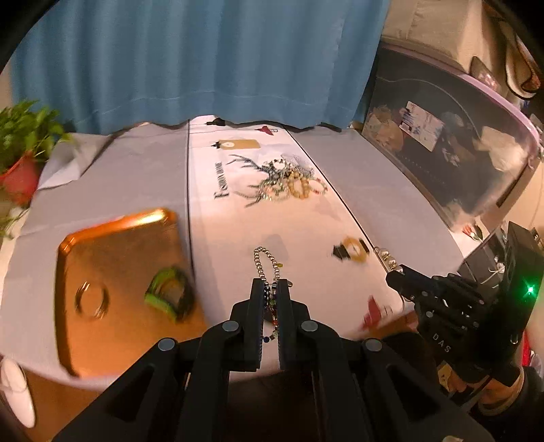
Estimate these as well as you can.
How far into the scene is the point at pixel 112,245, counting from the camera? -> 11.0 inches.
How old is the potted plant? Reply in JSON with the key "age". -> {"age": "can't tell from the photo"}
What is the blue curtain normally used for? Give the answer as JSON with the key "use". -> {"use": "covering a window to block light and give privacy"}
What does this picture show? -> A black robot gripper reaches over a table with a white strip of cloth or paper, scattered small items and a wooden tray, with a blue curtain behind.
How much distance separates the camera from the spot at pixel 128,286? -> 9.7 inches.
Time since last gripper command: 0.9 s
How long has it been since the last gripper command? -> It has been 0.9 s since the last gripper command.
